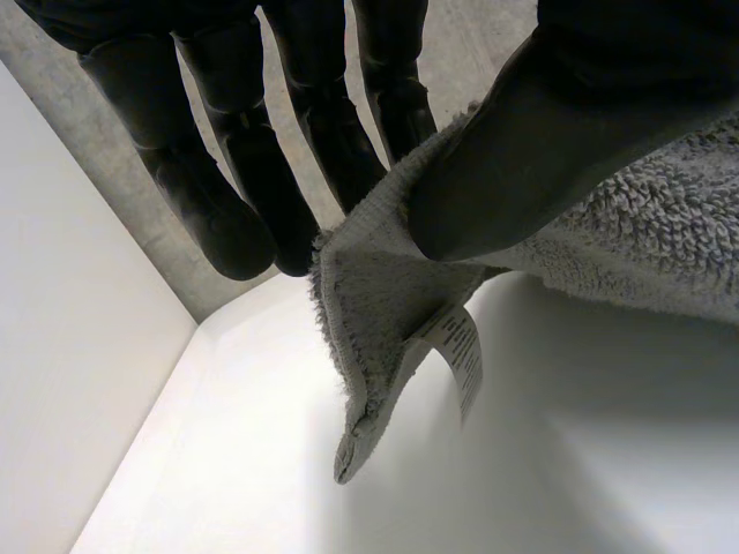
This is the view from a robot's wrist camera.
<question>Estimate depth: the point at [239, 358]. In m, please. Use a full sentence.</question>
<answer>The distance from the camera to the point at [239, 358] is 0.448 metres.</answer>
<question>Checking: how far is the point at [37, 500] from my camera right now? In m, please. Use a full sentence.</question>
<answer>The point at [37, 500] has a depth from the camera of 0.318 metres.</answer>
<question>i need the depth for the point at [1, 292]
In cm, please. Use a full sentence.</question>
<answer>Measured from the camera, the point at [1, 292] is 38.7 centimetres away.</answer>
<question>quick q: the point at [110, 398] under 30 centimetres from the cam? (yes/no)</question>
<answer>No</answer>
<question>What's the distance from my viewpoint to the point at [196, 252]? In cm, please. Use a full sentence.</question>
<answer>The point at [196, 252] sits 67.1 centimetres from the camera.</answer>
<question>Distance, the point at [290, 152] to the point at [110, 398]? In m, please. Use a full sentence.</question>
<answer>The distance separating the point at [290, 152] and the point at [110, 398] is roughly 0.391 metres.</answer>
